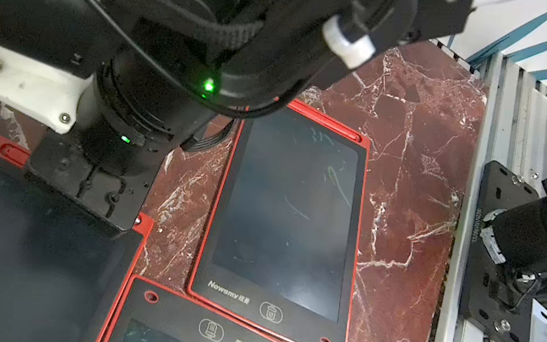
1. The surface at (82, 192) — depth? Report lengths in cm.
roughly 19 centimeters
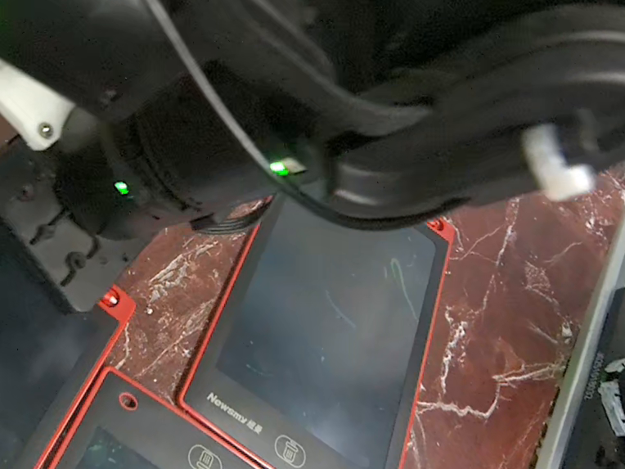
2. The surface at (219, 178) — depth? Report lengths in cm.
roughly 16 centimeters
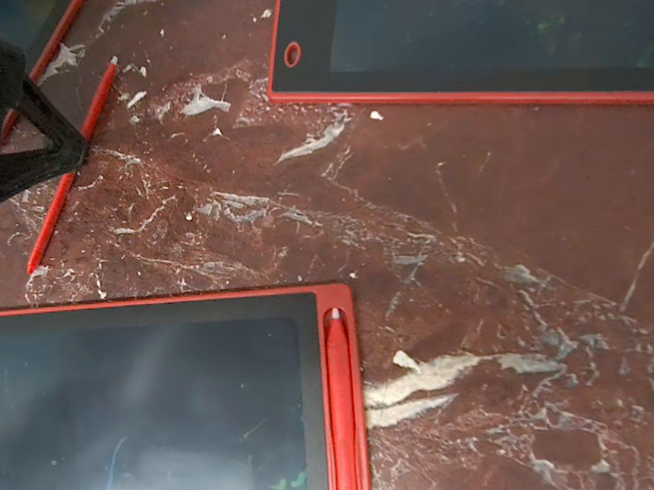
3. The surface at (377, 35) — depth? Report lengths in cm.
roughly 24 centimeters
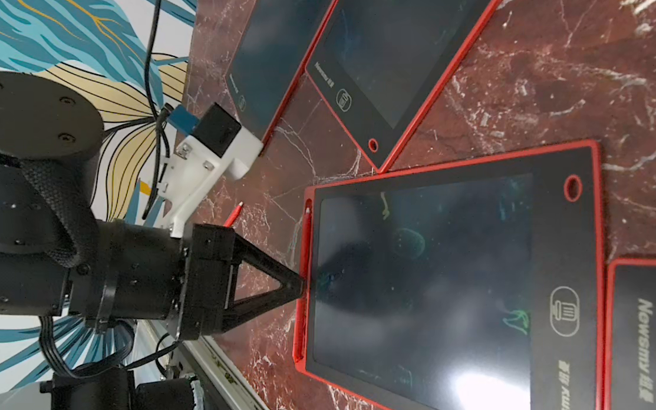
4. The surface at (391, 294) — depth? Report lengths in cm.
roughly 26 centimeters
